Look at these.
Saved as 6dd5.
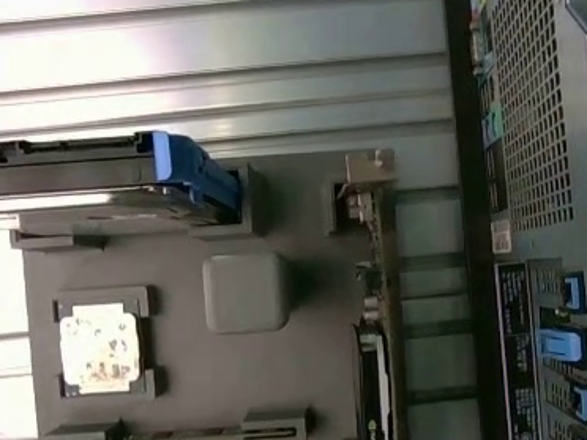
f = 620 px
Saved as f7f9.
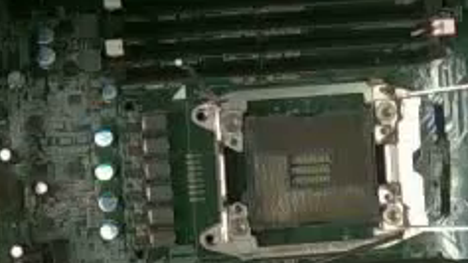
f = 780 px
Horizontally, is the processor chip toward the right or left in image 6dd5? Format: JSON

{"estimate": "left"}

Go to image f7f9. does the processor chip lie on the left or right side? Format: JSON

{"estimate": "right"}

